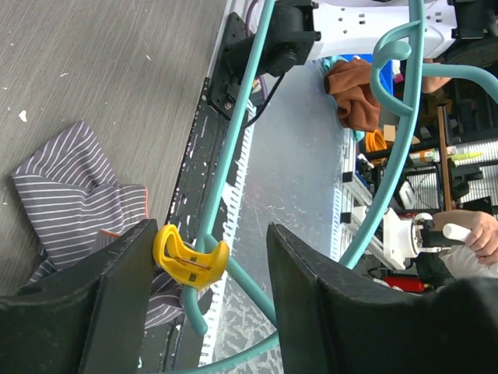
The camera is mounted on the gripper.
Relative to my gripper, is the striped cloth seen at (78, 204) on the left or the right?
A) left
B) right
A
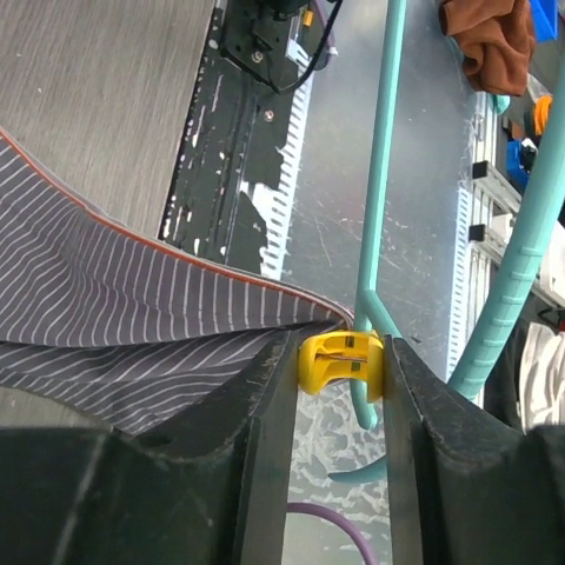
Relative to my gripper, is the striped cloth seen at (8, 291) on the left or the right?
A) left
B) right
A
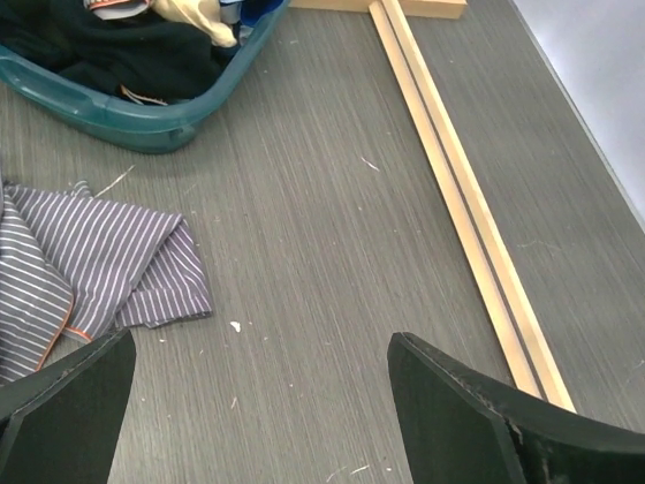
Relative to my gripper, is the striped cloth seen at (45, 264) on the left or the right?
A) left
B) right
A
